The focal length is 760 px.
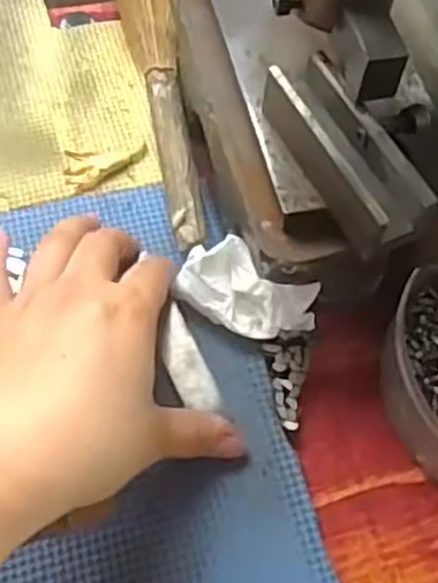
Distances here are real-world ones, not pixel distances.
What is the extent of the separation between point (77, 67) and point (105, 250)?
174 millimetres

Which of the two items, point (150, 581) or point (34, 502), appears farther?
point (150, 581)

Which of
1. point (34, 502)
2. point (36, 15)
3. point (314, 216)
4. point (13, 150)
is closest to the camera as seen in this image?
point (34, 502)

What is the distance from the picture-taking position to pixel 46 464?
0.264m

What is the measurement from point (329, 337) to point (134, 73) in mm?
203

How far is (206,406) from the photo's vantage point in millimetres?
356

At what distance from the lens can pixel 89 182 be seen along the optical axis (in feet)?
1.372

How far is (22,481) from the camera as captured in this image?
25.7 centimetres

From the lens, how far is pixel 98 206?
41.1cm

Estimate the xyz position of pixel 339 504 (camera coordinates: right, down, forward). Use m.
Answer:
(0.055, 0.096, 0.353)

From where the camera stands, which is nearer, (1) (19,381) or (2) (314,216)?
(1) (19,381)

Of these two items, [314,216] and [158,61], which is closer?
[314,216]

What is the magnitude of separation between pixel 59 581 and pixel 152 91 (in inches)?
10.39

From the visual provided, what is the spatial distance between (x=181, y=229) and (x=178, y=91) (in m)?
0.099

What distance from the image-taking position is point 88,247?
0.338 m

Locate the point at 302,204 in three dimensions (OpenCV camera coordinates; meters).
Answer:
(0.036, -0.038, 0.324)

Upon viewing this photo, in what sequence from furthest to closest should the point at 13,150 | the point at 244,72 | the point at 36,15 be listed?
the point at 36,15
the point at 13,150
the point at 244,72

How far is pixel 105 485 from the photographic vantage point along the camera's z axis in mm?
285

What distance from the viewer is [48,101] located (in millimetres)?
446

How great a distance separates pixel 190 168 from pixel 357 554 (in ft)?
0.678

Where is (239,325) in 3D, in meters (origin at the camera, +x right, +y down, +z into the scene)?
(0.010, 0.016, 0.369)

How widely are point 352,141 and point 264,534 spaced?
0.567 ft

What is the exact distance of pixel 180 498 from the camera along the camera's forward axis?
1.121 ft
